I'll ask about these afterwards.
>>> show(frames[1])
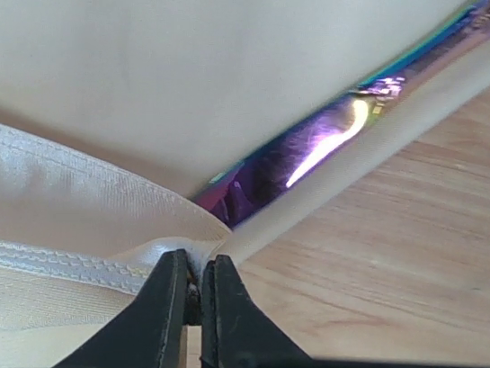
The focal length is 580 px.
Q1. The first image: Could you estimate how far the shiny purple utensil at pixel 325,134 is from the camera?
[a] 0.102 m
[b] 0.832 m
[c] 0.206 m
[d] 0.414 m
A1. c

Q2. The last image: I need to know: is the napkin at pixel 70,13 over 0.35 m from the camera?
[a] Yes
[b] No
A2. b

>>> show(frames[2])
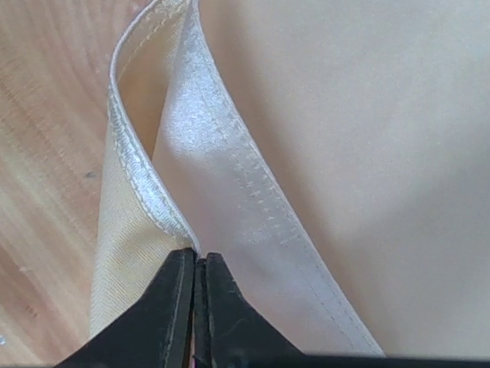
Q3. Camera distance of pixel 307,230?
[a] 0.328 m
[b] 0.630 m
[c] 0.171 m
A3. c

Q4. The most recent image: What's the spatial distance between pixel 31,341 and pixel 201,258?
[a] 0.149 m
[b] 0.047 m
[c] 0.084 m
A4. c

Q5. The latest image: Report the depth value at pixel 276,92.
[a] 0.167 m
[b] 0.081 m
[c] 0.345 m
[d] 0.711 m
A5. a

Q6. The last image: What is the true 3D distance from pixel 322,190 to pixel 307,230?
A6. 0.013 m

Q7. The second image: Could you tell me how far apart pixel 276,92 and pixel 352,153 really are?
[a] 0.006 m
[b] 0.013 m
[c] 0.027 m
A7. c

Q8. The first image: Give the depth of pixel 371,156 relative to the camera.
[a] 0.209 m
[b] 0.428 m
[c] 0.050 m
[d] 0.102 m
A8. a

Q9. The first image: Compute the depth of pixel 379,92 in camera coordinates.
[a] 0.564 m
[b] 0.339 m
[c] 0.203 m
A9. c

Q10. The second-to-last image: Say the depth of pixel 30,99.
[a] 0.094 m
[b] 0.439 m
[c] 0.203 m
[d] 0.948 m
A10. c

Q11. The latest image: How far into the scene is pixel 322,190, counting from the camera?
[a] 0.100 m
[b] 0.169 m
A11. b

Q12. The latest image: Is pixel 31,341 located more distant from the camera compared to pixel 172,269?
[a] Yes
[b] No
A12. a

